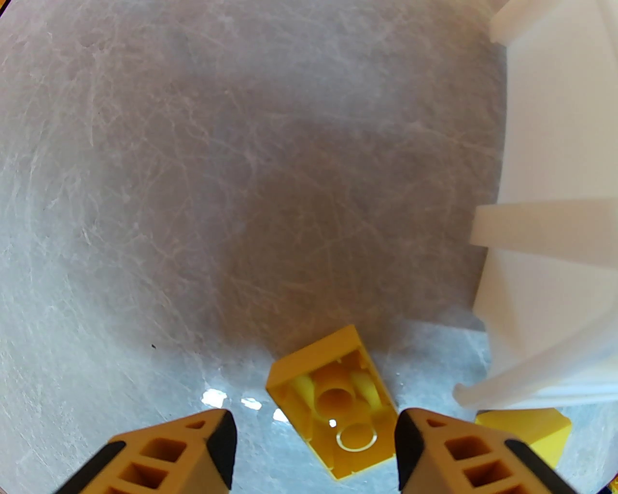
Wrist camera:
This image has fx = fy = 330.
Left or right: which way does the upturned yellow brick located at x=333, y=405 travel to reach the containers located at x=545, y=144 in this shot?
right
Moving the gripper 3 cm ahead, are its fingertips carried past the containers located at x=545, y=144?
yes
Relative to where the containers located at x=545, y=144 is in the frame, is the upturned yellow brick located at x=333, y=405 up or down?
down
